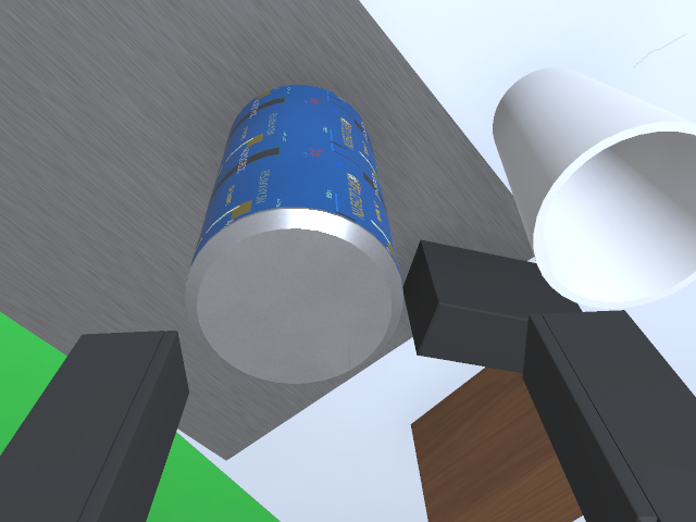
[request] To reach the block at x=491, y=456, how far do I go left or right, up or down, forward or back, in inches?
[reply] right: 3.0 inches, down: 7.2 inches and forward: 6.7 inches
[request] The gripper should point straight at point x=241, y=451. How far must it move in each in-plane direction, in inches?
[reply] left: 2.6 inches and down: 9.1 inches
[request] Determine how far the end effector tips are from the cup. [inches]
[reply] 8.0 inches
[request] the can less than 1.5 inches from the end effector fingertips
(yes/no)
[reply] no
